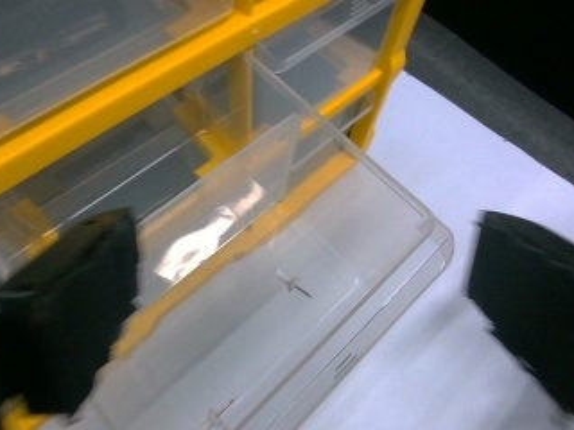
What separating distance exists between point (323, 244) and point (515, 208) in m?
0.19

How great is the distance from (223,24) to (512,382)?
323 mm

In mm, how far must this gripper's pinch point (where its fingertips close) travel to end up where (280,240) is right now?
227

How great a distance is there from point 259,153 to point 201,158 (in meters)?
0.08

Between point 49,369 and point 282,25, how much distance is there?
0.495 ft

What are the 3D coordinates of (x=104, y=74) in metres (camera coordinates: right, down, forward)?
(-0.060, -0.047, 0.125)

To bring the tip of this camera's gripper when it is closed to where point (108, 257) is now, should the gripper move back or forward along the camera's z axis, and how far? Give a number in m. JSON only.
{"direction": "back", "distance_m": 0.039}

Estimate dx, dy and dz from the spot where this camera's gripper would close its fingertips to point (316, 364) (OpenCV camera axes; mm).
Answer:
(5, 36, 0)

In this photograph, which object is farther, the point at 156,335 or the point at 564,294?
the point at 156,335

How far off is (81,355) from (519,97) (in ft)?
4.74

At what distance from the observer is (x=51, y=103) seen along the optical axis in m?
0.12

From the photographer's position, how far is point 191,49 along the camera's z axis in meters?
0.14

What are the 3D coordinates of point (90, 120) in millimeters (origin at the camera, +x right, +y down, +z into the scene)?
(-66, -31, 126)

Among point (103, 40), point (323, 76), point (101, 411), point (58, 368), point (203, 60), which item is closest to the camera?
point (58, 368)

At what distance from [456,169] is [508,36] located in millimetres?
1015

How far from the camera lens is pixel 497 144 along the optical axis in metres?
0.41

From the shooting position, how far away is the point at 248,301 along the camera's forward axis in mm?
314

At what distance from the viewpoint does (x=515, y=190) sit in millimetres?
384

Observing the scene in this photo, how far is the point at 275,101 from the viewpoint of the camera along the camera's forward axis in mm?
166

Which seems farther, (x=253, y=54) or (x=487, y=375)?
(x=487, y=375)

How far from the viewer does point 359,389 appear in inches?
11.49

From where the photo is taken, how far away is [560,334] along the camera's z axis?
7.0 cm

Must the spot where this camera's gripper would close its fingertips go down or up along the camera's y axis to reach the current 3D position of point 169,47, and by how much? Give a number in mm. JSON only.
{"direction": "up", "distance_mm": 67}

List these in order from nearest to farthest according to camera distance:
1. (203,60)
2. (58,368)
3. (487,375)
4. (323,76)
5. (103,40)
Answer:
(58,368)
(103,40)
(203,60)
(323,76)
(487,375)

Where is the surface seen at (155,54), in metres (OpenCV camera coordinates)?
(-0.046, -0.056, 0.133)

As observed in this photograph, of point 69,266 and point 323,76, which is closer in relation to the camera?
point 69,266

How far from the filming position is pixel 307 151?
0.555ft
